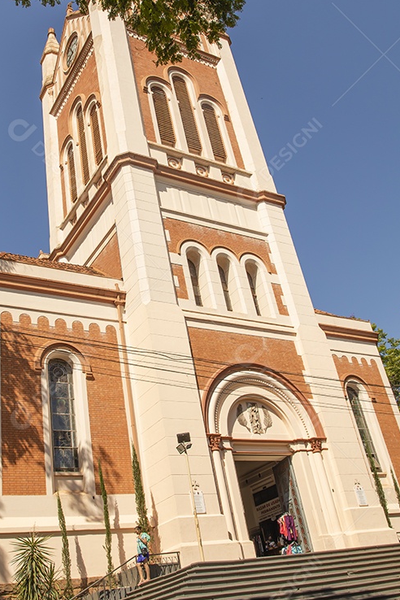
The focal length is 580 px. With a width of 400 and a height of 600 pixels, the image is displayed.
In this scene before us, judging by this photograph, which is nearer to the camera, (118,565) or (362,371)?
(118,565)

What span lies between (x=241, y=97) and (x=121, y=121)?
7.51m

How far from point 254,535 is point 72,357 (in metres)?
10.1

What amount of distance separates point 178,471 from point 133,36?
60.4 feet

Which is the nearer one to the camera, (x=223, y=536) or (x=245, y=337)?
(x=223, y=536)

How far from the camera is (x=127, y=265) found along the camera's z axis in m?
19.2

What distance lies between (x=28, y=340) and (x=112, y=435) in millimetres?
3659

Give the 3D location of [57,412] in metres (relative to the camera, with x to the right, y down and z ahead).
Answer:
(-4.05, 3.18, 16.41)

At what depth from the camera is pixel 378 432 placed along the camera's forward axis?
22295 mm

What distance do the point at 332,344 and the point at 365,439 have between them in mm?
3709

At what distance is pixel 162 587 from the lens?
1236 centimetres

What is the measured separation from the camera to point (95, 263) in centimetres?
2191

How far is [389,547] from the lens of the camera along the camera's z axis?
53.7 ft

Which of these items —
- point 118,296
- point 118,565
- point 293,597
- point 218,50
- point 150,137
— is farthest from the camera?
point 218,50

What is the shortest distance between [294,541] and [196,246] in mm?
10004

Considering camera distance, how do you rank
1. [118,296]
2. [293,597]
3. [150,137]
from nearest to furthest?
[293,597]
[118,296]
[150,137]

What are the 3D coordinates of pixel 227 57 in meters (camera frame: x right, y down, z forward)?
(1.30, -11.66, 27.55)

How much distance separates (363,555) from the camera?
15.5 m

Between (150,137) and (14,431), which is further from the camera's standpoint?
(150,137)

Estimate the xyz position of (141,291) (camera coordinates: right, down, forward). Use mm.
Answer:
(-1851, -274, 18115)

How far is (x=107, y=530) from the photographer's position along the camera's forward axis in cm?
1502

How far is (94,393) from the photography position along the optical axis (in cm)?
1706

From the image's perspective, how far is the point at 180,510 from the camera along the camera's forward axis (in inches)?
595
